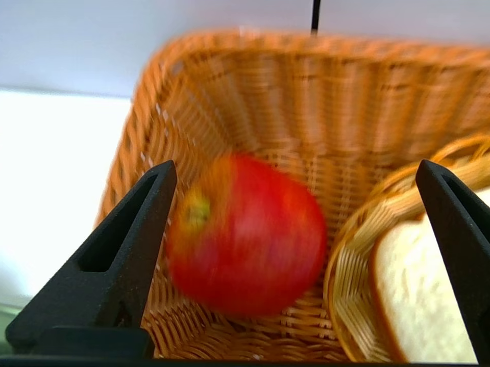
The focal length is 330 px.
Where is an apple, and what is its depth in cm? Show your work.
Pixel: (246, 236)
Edges: (208, 309), (286, 175)
Apparent size = √((286 − 208)² + (309 − 175)²) = 155 px
Physical size ≈ 7.1 cm
Distance from the camera = focal length × physical size ÷ apparent size = 330 × 7.1 ÷ 155 = 15.1 cm
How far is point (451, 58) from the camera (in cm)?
16.2
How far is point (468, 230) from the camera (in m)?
0.092
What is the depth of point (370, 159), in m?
0.235
